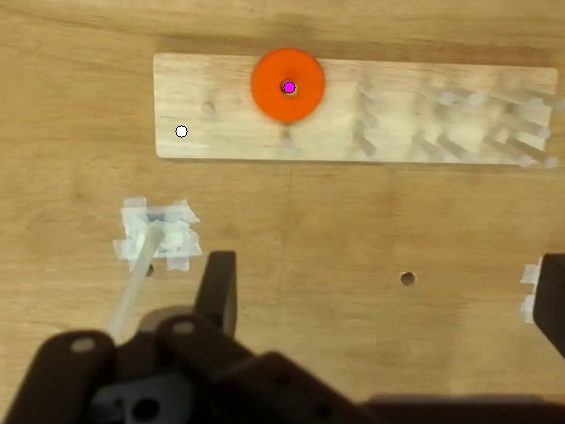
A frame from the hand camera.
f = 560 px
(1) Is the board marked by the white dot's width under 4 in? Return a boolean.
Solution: True
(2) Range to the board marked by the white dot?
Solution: 11.6 in.
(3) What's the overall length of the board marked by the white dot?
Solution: 8.9 in.
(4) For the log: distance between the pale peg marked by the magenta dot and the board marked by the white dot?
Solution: 2.4 in.
